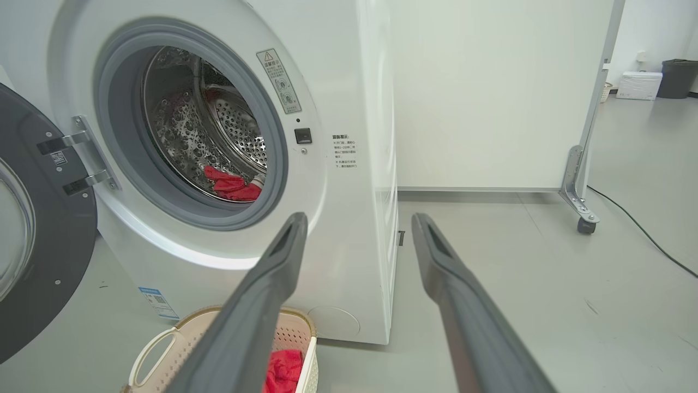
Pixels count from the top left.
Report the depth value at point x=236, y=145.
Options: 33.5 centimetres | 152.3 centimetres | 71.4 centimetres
71.4 centimetres
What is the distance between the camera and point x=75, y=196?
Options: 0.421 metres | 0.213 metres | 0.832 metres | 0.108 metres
0.421 metres
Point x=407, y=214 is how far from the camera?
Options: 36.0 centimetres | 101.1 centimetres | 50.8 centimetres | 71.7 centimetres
101.1 centimetres
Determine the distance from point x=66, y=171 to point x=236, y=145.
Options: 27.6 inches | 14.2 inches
14.2 inches
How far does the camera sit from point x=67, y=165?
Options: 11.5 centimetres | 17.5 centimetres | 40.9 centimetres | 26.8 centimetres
40.9 centimetres
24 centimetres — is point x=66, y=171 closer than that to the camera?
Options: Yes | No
No
